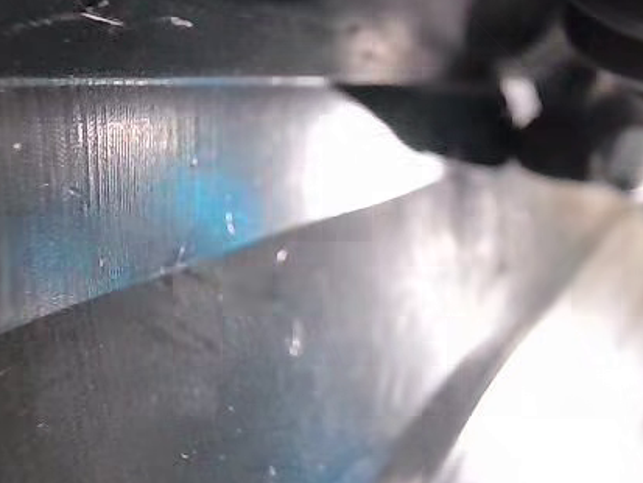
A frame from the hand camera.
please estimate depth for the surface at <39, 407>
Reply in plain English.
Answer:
It's about 0.07 metres away.
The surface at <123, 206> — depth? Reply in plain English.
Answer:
That's 0.08 metres.
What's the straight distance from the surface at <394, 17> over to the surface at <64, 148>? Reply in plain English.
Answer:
Around 0.06 metres.
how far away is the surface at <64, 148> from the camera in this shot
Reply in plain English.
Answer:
Close to 0.07 metres.
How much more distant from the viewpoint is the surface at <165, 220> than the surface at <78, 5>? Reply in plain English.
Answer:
About 0.02 metres.
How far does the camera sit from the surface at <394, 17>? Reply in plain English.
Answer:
0.08 metres from the camera.
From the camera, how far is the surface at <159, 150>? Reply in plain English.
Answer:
About 0.08 metres.
